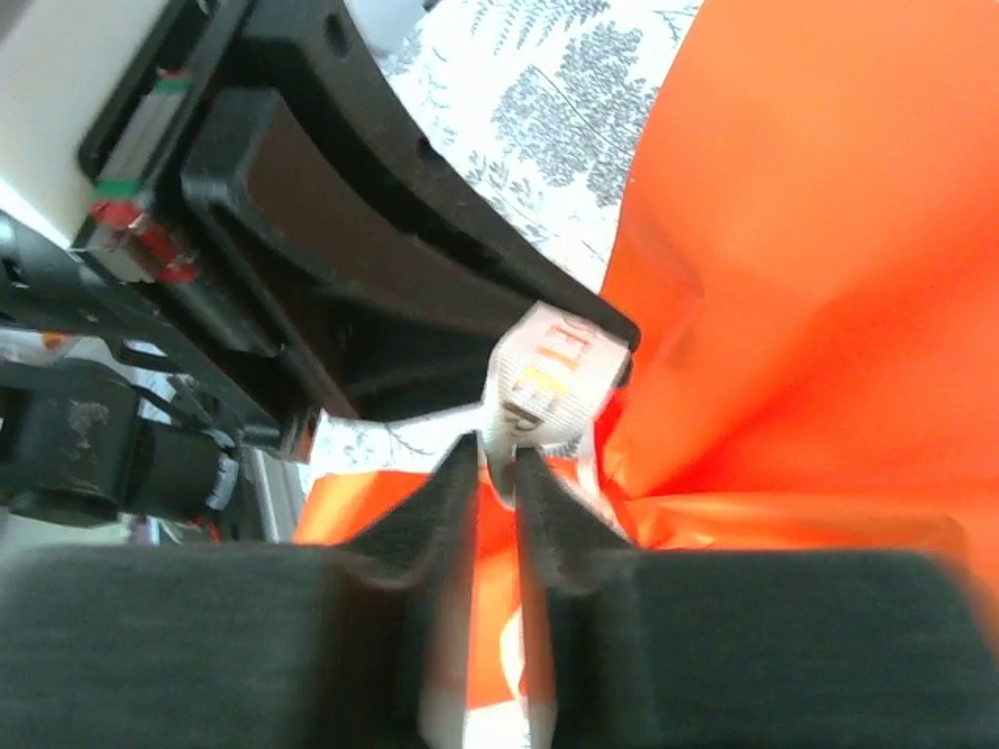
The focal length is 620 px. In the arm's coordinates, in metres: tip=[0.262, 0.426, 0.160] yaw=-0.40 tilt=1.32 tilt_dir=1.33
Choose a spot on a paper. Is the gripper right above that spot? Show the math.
Paper: pixel (559, 372)
Going straight down, the gripper lands at: (495, 450)
Gap right in the image ≈ 0.020 m
Gap up in the image ≈ 0.014 m
Image right, in the arm's axes = (cos(yaw), sin(yaw)) = (cos(-0.40), sin(-0.40)) = (0.921, -0.389)
Image up, in the arm's axes = (-sin(yaw), cos(yaw)) = (0.389, 0.921)
Move = gap right · image right + gap up · image up = 0.020 · (0.921, -0.389) + 0.014 · (0.389, 0.921) = (0.024, 0.005) m
Target = tip + move = (0.262, 0.426) + (0.024, 0.005) = (0.286, 0.431) m
Distance to move = √(0.024² + 0.005²) = 0.025 m
Lined up (within 0.02 m)? 0.025 ≥ 0.02, so no
